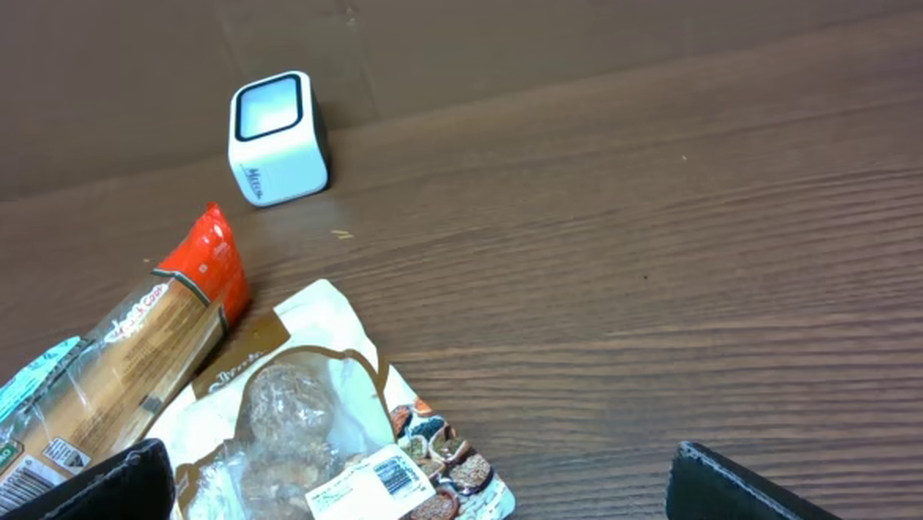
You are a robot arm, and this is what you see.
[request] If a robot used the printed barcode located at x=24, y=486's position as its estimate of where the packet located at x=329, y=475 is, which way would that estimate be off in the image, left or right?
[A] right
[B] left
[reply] B
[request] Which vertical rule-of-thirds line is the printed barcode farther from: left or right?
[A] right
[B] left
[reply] A
